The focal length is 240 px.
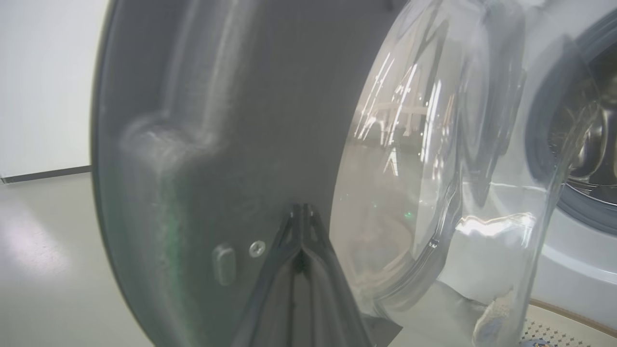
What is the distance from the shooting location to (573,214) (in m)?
0.348

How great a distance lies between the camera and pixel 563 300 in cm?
39.2

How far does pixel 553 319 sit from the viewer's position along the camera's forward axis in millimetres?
390

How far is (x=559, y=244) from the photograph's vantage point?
0.372 m

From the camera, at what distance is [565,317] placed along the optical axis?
0.380 m

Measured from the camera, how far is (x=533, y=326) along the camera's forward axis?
1.344 ft
